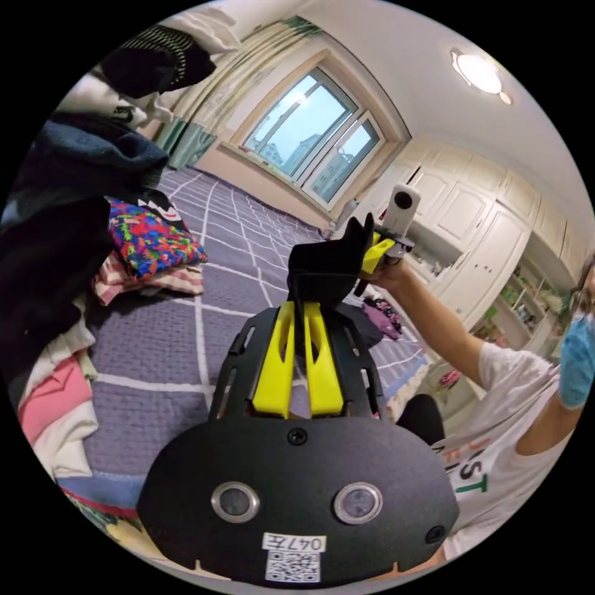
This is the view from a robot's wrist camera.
* **closest between the point at 161,336 and the point at 186,258:** The point at 161,336
* **the point at 245,287 depth (from camera):** 49.7 cm
* **larger camera distance the point at 234,191 or the point at 198,283:** The point at 234,191
* **the point at 281,166 camera depth:** 204.7 cm
* **camera-to-point at 183,312 distance:** 29.5 cm
* **the point at 281,166 → the point at 186,258 length:** 255.8 cm
* **distance the point at 234,191 to the point at 245,287:** 186.6 cm
* **estimated 3D distance, the point at 161,336 to the point at 198,283:** 15.9 cm
